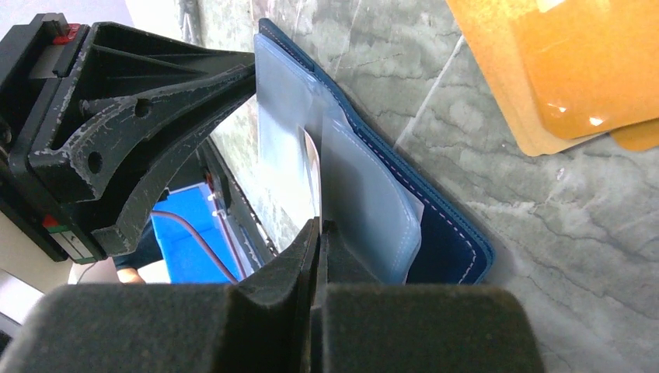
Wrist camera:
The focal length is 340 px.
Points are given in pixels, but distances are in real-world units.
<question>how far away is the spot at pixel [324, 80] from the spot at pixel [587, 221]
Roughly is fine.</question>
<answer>10 cm</answer>
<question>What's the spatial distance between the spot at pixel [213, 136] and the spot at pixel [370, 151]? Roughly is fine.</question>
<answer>37 cm</answer>
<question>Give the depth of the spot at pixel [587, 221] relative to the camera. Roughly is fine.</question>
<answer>7 cm</answer>
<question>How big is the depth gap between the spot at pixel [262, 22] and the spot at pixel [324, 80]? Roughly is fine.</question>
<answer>3 cm</answer>
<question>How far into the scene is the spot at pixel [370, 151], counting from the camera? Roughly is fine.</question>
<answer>11 cm</answer>
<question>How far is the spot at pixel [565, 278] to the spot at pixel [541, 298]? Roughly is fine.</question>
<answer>1 cm</answer>
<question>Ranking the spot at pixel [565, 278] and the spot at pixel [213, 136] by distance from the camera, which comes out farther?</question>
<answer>the spot at pixel [213, 136]</answer>
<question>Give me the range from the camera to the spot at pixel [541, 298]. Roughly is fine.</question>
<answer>8 cm</answer>
